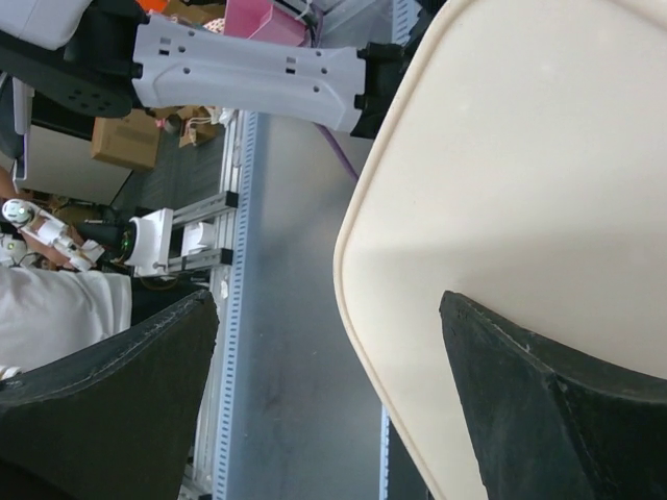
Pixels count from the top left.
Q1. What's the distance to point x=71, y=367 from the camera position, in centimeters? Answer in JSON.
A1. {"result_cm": 8}

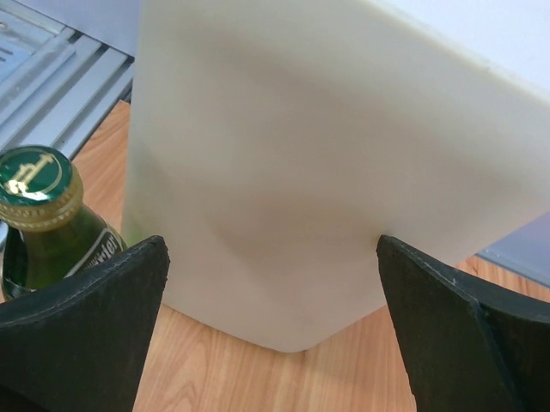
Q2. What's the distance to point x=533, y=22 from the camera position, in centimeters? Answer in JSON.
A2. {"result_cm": 12}

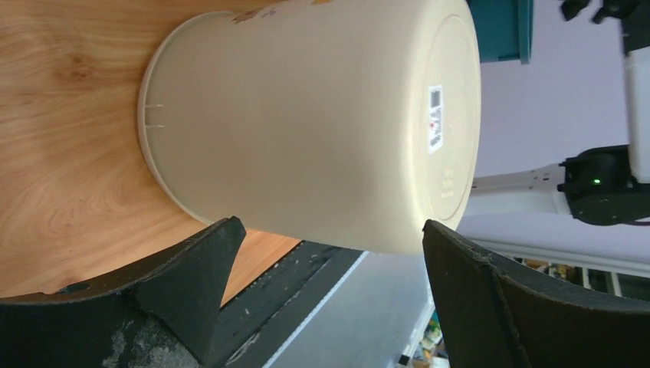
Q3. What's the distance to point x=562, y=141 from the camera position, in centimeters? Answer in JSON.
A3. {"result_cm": 75}

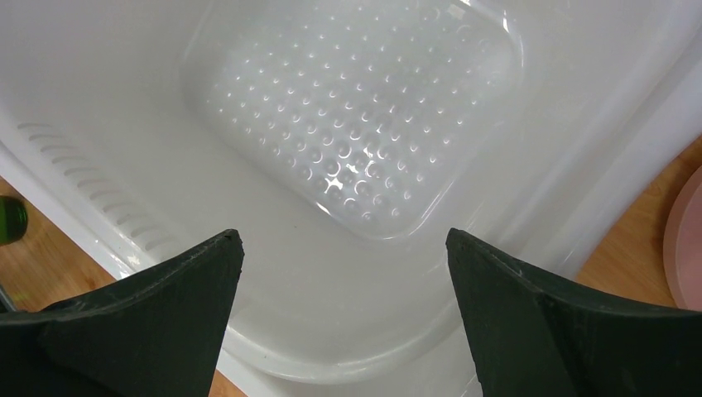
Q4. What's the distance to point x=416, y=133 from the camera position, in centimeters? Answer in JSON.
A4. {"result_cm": 29}

